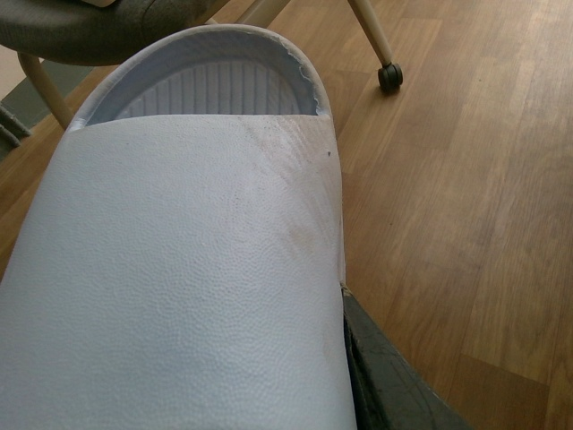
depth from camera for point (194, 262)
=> 0.062 m
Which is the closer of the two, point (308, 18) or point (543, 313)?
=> Point (543, 313)
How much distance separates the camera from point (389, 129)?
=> 0.713 m
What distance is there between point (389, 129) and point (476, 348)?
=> 0.425 m
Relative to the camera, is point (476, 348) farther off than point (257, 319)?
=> Yes
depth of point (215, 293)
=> 0.061 m
